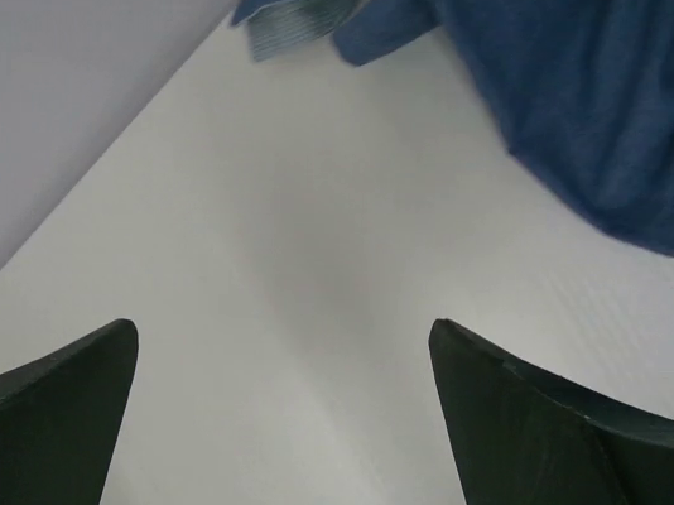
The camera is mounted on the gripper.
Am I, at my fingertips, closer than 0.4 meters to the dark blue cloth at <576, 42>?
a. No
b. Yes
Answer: b.
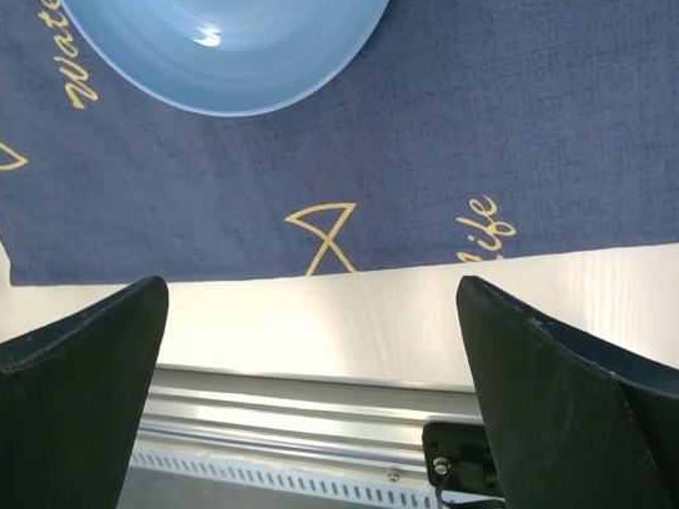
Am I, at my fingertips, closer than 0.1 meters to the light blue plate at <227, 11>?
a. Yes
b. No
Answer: b.
